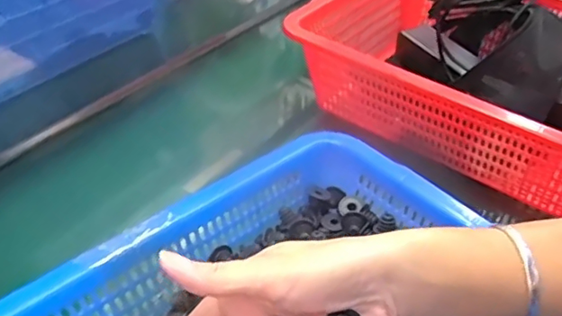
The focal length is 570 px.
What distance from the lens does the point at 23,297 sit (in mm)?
351

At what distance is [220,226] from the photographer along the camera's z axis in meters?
0.420

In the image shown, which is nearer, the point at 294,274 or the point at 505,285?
the point at 294,274

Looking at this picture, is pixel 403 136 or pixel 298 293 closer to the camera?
pixel 298 293

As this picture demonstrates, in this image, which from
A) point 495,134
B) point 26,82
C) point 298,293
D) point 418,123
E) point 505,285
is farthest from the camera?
point 26,82

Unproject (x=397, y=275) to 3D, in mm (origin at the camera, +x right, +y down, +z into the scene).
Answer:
(62, 62, 295)

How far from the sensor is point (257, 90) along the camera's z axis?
1.059m

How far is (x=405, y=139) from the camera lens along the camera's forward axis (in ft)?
2.048

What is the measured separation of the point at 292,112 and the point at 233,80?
11.85 inches

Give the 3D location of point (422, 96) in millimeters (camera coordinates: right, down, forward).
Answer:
(141, -61, 555)

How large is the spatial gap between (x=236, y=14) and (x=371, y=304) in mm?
781

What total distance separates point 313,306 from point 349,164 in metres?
0.192

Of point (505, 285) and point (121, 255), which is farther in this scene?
point (121, 255)

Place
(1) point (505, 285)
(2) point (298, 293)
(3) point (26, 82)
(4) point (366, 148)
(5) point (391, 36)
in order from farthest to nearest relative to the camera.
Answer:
(5) point (391, 36)
(3) point (26, 82)
(4) point (366, 148)
(1) point (505, 285)
(2) point (298, 293)

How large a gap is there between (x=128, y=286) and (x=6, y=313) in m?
0.074

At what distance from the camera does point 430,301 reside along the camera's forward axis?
0.999ft

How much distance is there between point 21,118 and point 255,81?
16.55 inches

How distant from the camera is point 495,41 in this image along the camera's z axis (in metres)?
0.747

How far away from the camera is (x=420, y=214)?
423mm

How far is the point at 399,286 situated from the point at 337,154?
6.98 inches

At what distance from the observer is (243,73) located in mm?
996

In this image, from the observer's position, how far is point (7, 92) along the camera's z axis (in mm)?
681

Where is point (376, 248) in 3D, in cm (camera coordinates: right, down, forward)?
(5.0, 4.8, 29.4)
